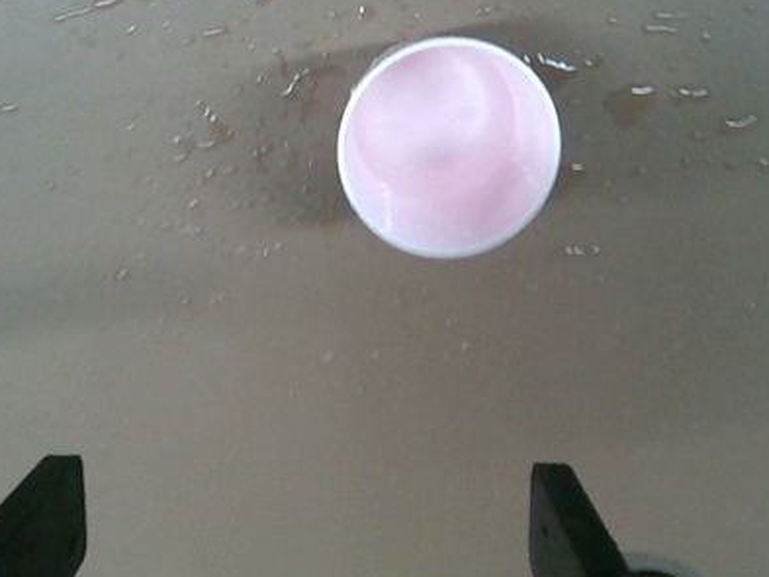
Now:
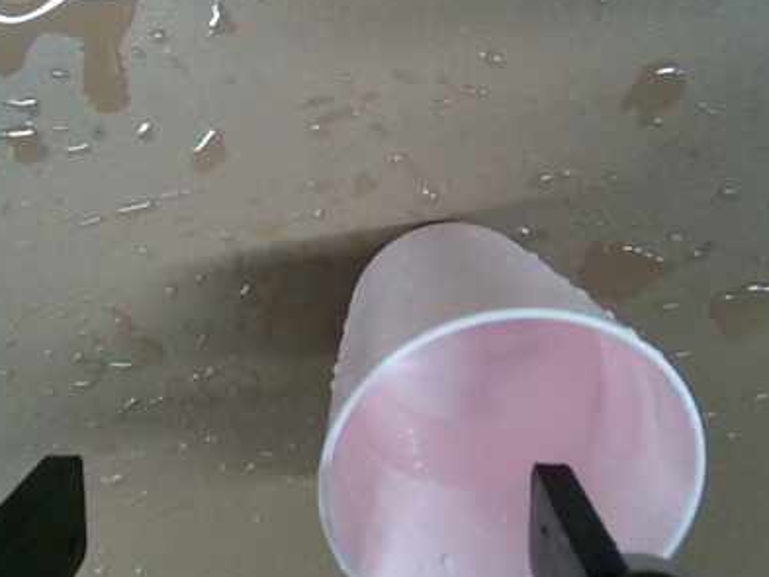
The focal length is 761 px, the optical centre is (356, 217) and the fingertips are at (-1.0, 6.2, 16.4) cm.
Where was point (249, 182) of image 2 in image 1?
[291, 13]
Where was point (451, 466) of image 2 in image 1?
[422, 189]
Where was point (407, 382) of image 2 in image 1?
[386, 127]
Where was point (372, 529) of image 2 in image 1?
[377, 205]
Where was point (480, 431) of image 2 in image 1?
[438, 177]
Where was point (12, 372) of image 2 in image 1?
[131, 150]
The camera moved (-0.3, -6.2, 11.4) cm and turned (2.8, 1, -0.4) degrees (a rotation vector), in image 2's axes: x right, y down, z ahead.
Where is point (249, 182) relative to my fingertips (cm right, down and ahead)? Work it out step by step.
Match in image 1: (291, 13)
Lens distortion: small
Without the rotation = (291, 13) rotated by (-2.8, -1, 0.4) degrees = (280, 52)
Disparity in y = 52 − 182 = -130 px
Pixels from centre = 52 − 217 = -165 px
Depth = (focal length × move down − pixels from centre × move ahead) / disparity = (761 × (-6.2) − (-165) × 11.4) / (-130) = (-4718.2 − (-1881)) / (-130) = -2837.2 / (-130) = 21.8 cm
Right of the camera = (x − centre x) × depth / focal length = (249 − 356) × 21.8 / 761 = -3.1 cm
Down from the camera = (y − centre y) × depth / focal length = (182 − 217) × 21.8 / 761 = -1.0 cm
Offset = (right, down, depth) − fingertips = (-3.1, -1.0, 21.8) − (-1.0, 6.2, 16.4) = (-2.1, -7.2, 5.4) cm
Between the fingers? no
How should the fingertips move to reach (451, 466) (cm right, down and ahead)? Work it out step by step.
Match in image 1: (422, 189)
Lens distortion: small
Without the rotation = (422, 189) rotated by (-2.8, -1, 0.4) degrees = (409, 227)
Disparity in y = 227 − 466 = -239 px
Pixels from centre = 227 − 217 = 10 px
Depth = (focal length × move down − pixels from centre × move ahead) / disparity = (761 × (-6.2) − 10 × 11.4) / (-239) = (-4718.2 − 114) / (-239) = -4832.2 / (-239) = 20.2 cm
Right of the camera = (x − centre x) × depth / focal length = (451 − 356) × 20.2 / 761 = 2.5 cm
Down from the camera = (y − centre y) × depth / focal length = (466 − 217) × 20.2 / 761 = 6.6 cm
Offset = (right, down, depth) − fingertips = (2.5, 6.6, 20.2) − (-1.0, 6.2, 16.4) = (3.5, 0.4, 3.8) cm
Between the fingers? no
